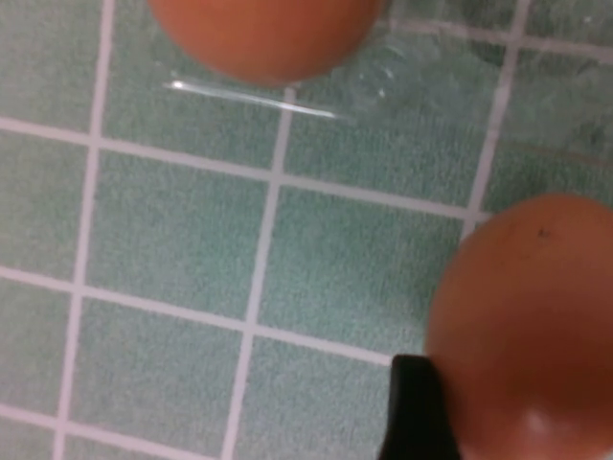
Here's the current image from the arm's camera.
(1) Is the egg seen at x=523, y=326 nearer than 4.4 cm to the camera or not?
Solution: no
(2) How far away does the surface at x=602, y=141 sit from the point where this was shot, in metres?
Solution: 0.130 m
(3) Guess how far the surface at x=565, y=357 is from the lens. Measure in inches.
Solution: 3.7 in
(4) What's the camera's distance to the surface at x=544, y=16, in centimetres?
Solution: 12.7 cm
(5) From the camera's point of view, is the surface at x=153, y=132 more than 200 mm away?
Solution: no
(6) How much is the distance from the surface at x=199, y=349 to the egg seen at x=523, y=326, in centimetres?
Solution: 8.7 cm
